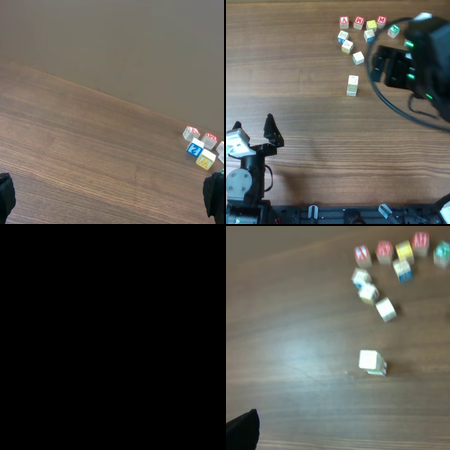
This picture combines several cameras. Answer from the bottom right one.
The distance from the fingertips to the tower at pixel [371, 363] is 0.281 m.
